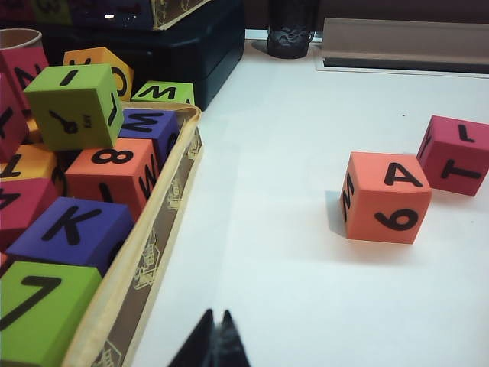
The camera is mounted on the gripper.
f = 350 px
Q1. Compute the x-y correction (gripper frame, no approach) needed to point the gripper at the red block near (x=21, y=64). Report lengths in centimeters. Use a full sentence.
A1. In the end effector's frame, pointing the fingers straight at the red block near (x=21, y=64) calls for a shift of 19.5 cm to the left and 2.3 cm up.

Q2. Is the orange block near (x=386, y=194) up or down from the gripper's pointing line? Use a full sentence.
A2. In the gripper's frame, the vertical direction toward the orange block near (x=386, y=194) is down.

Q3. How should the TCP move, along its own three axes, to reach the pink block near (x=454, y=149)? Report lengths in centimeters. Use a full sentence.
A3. The TCP reaches the pink block near (x=454, y=149) after a tool-frame translation of 18.2 cm to the right, 4.0 cm down and 21.4 cm forward.

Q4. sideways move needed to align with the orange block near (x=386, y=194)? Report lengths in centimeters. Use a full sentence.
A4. The left/right gap between the gripper fingers and the orange block near (x=386, y=194) measures 10.4 cm to the right.

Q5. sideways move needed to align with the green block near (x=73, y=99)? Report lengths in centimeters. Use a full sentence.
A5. The left/right gap between the gripper fingers and the green block near (x=73, y=99) measures 12.2 cm to the left.

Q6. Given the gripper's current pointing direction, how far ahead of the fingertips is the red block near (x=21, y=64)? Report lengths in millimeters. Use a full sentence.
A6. Projected onto the approach axis, the distance from the fingertips to the red block near (x=21, y=64) comes to 252 mm.

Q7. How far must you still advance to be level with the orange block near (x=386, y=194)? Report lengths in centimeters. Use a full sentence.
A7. The approach-axis offset between the TCP and the orange block near (x=386, y=194) is 14.8 cm.

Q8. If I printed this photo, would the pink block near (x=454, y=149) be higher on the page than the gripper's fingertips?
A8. Yes.

